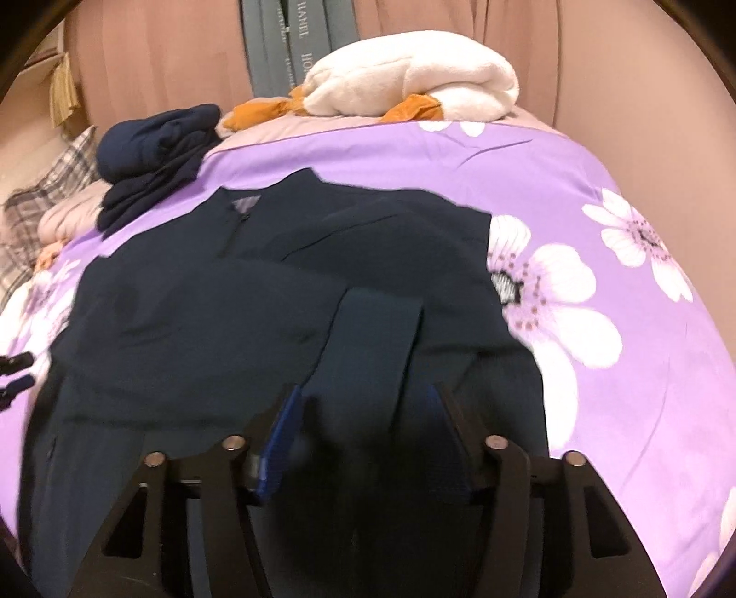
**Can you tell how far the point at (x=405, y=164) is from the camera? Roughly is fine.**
Maybe 414mm.

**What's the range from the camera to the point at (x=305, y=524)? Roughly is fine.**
The camera is 108mm from the point at (x=305, y=524).

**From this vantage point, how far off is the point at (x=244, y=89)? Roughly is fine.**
About 837mm.

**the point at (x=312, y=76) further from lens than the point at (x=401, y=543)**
Yes.

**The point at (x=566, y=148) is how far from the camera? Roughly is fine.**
About 372mm.

